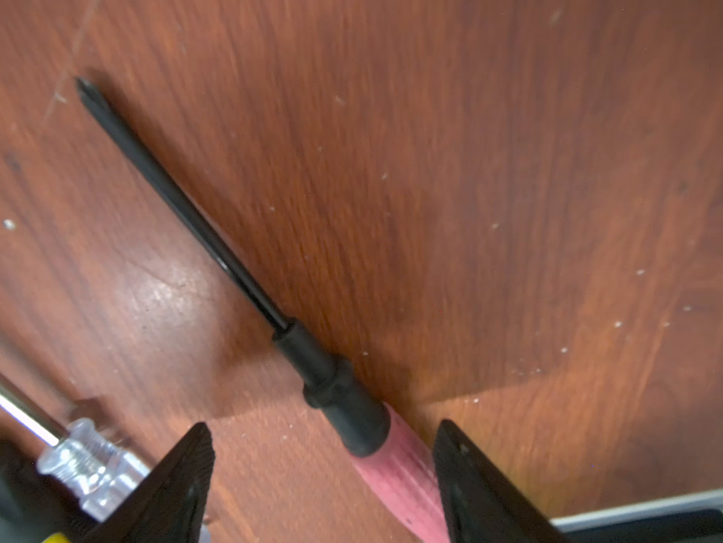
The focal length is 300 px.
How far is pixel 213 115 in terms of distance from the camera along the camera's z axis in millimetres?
59

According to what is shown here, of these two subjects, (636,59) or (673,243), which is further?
(673,243)

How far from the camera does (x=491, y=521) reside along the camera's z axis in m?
0.069

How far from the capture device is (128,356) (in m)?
0.079

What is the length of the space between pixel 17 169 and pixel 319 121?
0.065 metres

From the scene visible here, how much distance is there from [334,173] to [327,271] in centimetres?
2.3

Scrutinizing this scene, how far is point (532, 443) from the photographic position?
12.1 cm

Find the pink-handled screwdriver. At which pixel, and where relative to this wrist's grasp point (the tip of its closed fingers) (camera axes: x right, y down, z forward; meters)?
[394, 463], offset (0.019, 0.005, 0.001)

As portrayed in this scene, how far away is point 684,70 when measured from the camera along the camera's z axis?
0.071 meters

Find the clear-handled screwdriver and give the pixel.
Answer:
(94, 459)

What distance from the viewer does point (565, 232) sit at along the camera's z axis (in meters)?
0.083

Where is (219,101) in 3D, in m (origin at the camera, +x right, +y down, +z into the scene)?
(-0.029, -0.032, 0.058)

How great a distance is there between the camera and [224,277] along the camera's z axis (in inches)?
2.88

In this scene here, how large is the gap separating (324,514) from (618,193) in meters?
0.144

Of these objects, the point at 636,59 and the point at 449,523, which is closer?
the point at 636,59

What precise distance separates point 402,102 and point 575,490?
0.165 metres

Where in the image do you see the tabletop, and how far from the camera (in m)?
[517, 187], 0.076 m

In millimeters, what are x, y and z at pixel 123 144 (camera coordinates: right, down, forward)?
(-48, -24, 56)

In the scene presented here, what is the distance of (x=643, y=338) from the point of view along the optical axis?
0.105 metres

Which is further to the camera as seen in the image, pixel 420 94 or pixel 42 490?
pixel 42 490
